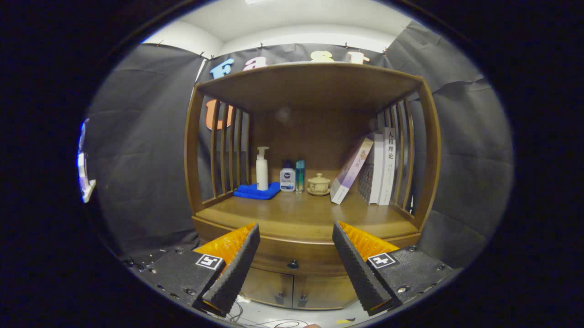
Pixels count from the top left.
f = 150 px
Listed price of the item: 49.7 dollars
The spot at x=237, y=140 is how far from the camera?

around 52.0cm

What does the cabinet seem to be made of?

It seems to be made of wood.

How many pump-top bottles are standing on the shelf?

There is one pump-top bottle.

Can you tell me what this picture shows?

A wide-angle view past two gripper jaws shows a brown cabinet whose open shelf holds bottles, a blue cloth, a small lidded pot and some books, with dark sheeting around it.

How much is the distance from the spot at x=237, y=140 to the spot located at x=301, y=214?

around 38.0cm

What's the depth to the spot at x=241, y=121?

around 52.7cm

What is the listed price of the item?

The listed price is 49.7 dollars.

